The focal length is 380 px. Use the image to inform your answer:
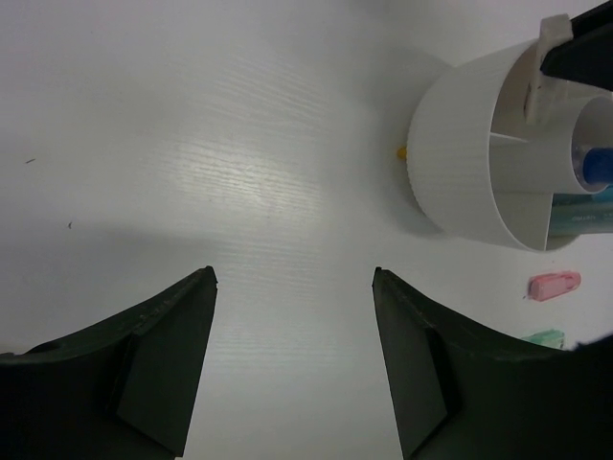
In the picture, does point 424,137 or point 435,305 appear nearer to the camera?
point 435,305

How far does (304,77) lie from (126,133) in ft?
0.407

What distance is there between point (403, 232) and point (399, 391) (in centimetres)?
22.3

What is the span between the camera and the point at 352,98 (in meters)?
0.284

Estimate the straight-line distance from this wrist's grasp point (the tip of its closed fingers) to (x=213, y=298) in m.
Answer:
0.033

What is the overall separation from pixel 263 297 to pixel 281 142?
11.1 centimetres

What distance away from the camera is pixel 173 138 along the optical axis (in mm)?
230

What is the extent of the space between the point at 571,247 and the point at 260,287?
0.393m

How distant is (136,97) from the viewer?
218 mm

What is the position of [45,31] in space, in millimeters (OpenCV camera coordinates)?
(-139, -104, 195)

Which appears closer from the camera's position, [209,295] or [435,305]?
[435,305]

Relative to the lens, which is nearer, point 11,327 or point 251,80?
point 11,327

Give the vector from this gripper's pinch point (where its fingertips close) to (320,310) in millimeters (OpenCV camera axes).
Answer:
(15, 45, 145)

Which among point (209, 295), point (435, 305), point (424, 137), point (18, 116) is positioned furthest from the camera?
point (424, 137)

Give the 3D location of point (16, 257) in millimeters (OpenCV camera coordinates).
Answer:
(-159, 15, 201)

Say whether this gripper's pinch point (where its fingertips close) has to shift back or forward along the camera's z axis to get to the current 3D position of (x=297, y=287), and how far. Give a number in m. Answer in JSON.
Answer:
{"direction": "forward", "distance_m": 0.133}

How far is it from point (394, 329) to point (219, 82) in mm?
194

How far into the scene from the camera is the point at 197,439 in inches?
10.26

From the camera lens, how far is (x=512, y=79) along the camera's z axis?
286 millimetres

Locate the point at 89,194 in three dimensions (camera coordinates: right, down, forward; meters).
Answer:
(-0.126, -0.021, 0.213)

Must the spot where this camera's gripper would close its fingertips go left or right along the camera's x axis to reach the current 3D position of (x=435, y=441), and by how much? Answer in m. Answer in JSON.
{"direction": "right", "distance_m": 0.034}

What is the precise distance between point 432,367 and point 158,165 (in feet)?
0.662

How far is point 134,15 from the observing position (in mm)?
213

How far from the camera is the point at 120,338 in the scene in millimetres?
79

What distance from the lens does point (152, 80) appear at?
22.1 centimetres

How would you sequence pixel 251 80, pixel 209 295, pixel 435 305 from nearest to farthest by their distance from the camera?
pixel 435 305, pixel 209 295, pixel 251 80

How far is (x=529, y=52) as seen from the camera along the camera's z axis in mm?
254
